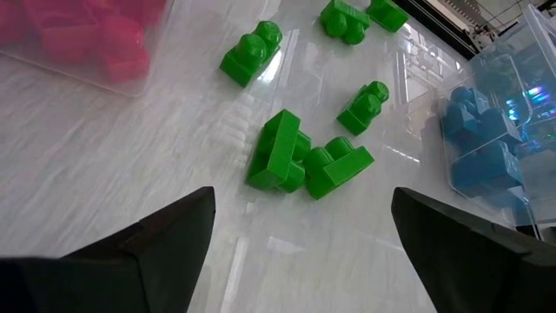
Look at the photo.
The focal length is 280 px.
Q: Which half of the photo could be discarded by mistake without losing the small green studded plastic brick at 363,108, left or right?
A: left
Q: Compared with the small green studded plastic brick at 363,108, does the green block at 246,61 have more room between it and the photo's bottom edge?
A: yes
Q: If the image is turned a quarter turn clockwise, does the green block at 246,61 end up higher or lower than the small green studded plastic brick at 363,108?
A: higher
